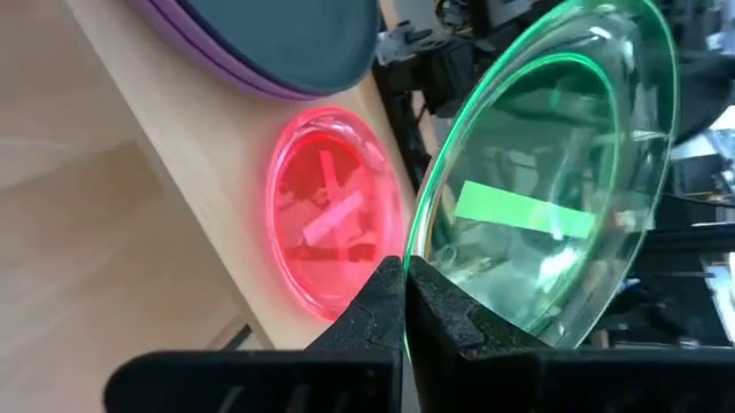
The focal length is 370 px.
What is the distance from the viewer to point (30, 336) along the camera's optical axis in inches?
9.48

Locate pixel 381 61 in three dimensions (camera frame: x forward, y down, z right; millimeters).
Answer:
(641, -257, 19)

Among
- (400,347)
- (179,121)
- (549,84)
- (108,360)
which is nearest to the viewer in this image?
(400,347)

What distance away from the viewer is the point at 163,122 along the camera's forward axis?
7.14 inches

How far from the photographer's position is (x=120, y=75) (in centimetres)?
16.7

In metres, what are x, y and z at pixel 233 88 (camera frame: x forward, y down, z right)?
(0.217, -0.071, -0.080)

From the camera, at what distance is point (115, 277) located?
0.28m

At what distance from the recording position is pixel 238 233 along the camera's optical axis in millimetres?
212

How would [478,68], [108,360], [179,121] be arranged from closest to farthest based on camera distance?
1. [179,121]
2. [108,360]
3. [478,68]

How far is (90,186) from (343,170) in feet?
0.63

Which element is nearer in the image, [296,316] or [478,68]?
[296,316]

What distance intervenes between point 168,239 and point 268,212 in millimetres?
152

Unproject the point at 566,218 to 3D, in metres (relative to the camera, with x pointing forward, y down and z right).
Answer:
(0.172, 0.004, 0.091)

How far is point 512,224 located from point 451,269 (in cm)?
3.7

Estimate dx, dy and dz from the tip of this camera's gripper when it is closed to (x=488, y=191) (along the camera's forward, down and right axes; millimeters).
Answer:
(37, -27, 36)

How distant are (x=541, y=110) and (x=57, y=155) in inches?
12.32

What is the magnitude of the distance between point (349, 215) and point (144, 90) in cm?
16.5

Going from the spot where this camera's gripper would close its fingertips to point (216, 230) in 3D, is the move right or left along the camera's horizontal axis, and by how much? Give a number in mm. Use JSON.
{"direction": "left", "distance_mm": 94}

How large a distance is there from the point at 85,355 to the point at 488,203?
29.6 cm

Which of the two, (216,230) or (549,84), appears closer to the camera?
(549,84)

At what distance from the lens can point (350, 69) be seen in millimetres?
250

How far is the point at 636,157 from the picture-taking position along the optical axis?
0.576ft

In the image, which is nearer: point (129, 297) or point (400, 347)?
point (400, 347)

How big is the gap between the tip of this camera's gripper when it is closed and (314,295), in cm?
15.7

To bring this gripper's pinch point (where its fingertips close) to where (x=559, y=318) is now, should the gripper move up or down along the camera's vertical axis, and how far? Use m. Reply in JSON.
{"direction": "down", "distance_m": 0.032}

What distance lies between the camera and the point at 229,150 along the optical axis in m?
0.21

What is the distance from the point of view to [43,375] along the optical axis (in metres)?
0.24
